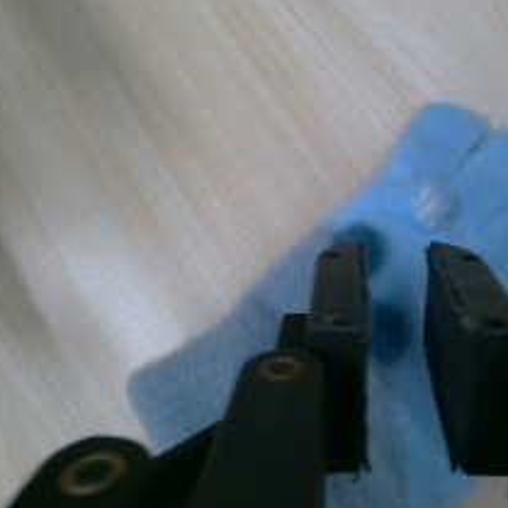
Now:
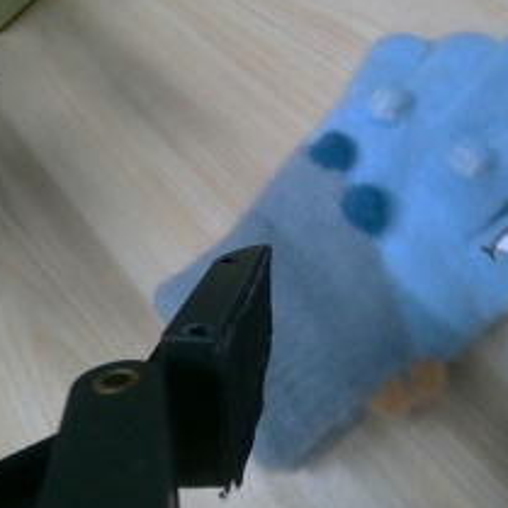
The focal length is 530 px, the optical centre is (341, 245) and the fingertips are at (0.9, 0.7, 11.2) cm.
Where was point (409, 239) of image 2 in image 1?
[418, 362]
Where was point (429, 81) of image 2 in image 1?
[477, 187]
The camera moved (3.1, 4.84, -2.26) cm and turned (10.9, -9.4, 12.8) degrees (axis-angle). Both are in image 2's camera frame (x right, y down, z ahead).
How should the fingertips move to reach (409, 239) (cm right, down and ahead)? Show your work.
Match in image 1: (418, 362)
Lens distortion: small
With the camera's turn undone = (418, 362) rotated by (-10.9, 9.4, -12.8) degrees = (556, 448)
Shift in y = 448 - 239 = 209 px
Pixels from centre = 448 - 245 = 203 px
Depth = (focal length × move down - pixels from centre × move ahead) / shift = (530 × 4.84 - 203 × (-2.26)) / 209 = (2565.2 - (-458.78)) / 209 = 3023.98 / 209 = 14.5 cm
Right of the camera = (x - centre x) × depth / focal length = (409 - 341) × 14.5 / 530 = 1.9 cm
Down from the camera = (y - centre y) × depth / focal length = (239 - 245) × 14.5 / 530 = -0.2 cm
Offset = (right, down, depth) - fingertips = (1.9, -0.2, 14.5) - (0.9, 0.7, 11.2) = (1.0, -0.9, 3.3) cm
Between the fingers? no
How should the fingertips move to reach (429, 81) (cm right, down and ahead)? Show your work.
Match in image 1: (477, 187)
Lens distortion: small
With the camera's turn undone = (477, 187) rotated by (-10.9, 9.4, -12.8) degrees = (567, 247)
Shift in y = 247 - 81 = 166 px
Pixels from centre = 247 - 245 = 2 px
Depth = (focal length × move down - pixels from centre × move ahead) / shift = (530 × 4.84 - 2 × (-2.26)) / 166 = (2565.2 - (-4.52)) / 166 = 2569.72 / 166 = 15.5 cm
Right of the camera = (x - centre x) × depth / focal length = (429 - 341) × 15.5 / 530 = 2.6 cm
Down from the camera = (y - centre y) × depth / focal length = (81 - 245) × 15.5 / 530 = -4.8 cm
Offset = (right, down, depth) - fingertips = (2.6, -4.8, 15.5) - (0.9, 0.7, 11.2) = (1.7, -5.5, 4.3) cm
Between the fingers? no
